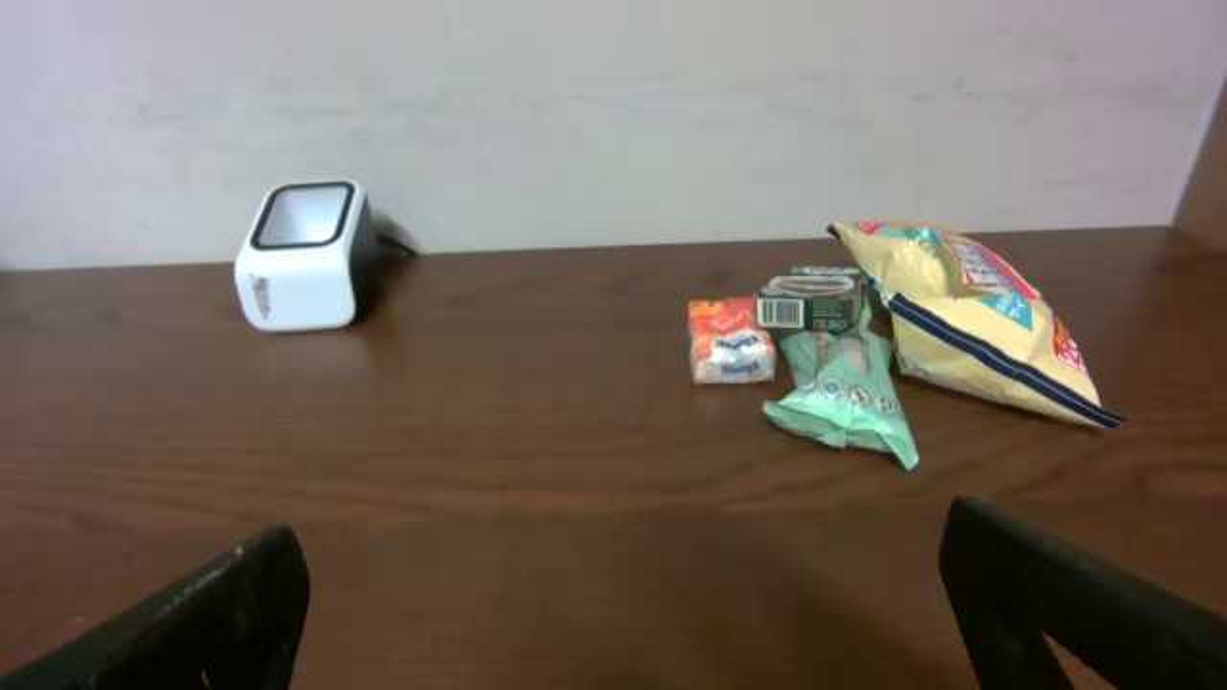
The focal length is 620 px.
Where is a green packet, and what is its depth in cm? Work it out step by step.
Position in the image: (840, 411)
Edges: (767, 415), (889, 384)
Apparent span = √((889 − 767)² + (415 − 384)²) = 126 px
True span ≈ 7.2 cm
Distance from the camera = focal length × true span ÷ apparent span = 620 × 7.2 ÷ 126 = 35.4 cm
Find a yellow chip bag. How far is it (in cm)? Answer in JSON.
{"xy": [986, 344], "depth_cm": 34.8}
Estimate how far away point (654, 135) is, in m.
0.555
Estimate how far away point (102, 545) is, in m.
0.316
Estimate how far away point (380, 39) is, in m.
0.506
